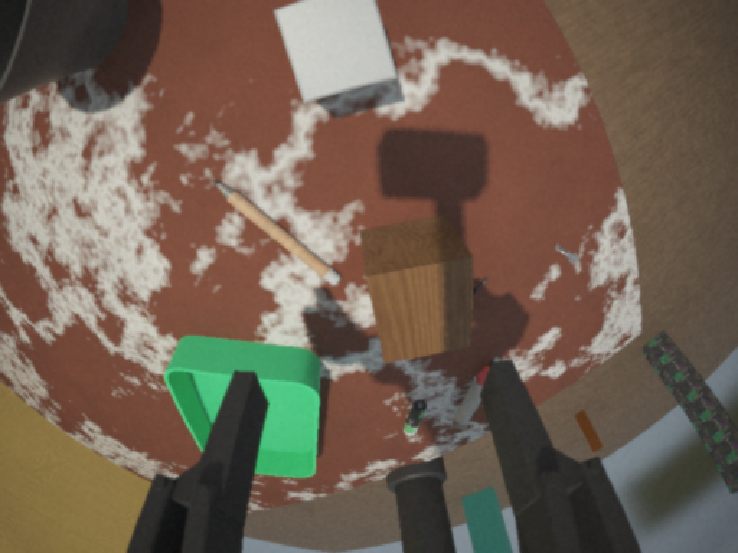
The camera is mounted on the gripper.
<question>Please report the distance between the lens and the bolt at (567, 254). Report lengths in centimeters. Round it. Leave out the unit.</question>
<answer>21</answer>
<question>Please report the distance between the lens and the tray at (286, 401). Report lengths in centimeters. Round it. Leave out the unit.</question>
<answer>28</answer>
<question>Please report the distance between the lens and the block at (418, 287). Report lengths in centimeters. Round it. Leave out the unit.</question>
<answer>15</answer>
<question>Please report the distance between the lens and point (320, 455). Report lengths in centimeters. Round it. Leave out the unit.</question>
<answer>35</answer>
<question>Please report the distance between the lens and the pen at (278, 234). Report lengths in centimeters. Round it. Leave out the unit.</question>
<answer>18</answer>
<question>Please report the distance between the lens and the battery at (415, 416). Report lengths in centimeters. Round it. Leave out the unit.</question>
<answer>29</answer>
